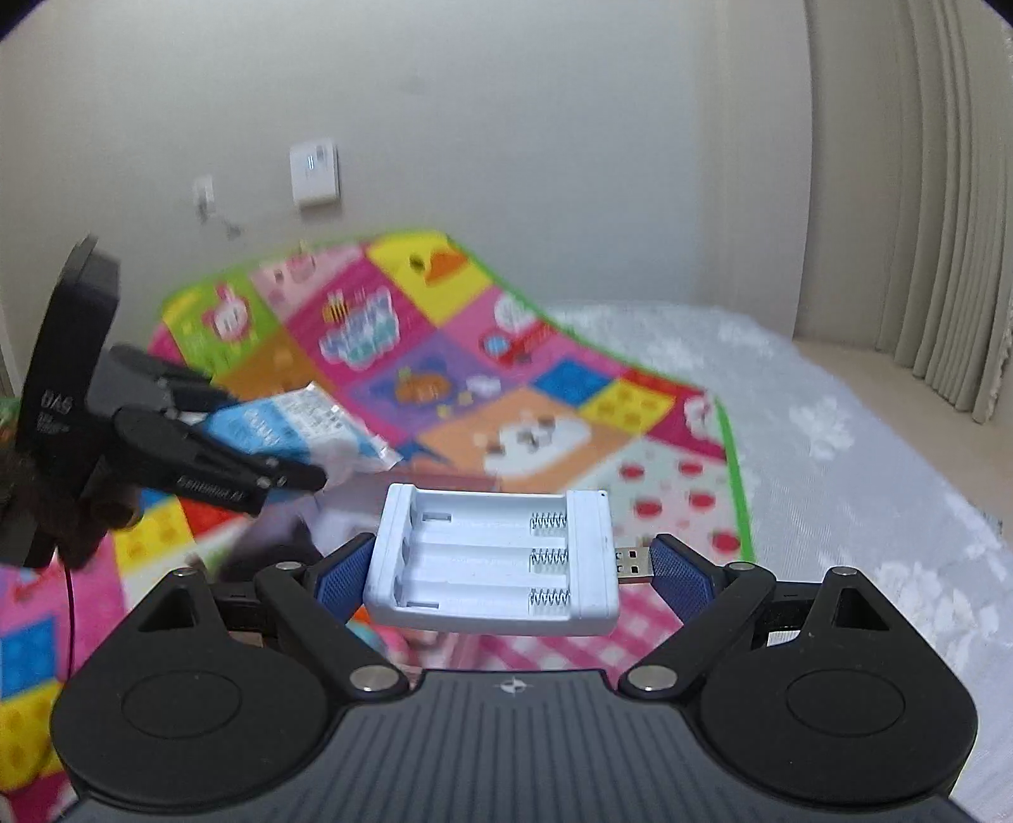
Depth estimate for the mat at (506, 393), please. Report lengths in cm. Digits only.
67.0
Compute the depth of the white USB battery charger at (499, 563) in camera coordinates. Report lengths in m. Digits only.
0.124
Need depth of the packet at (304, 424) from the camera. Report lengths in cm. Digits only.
27.7
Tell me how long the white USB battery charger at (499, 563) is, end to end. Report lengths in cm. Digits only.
6.5
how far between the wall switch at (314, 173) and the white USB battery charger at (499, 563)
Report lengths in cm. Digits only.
130.2
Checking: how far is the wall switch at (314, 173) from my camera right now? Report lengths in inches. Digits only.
41.8
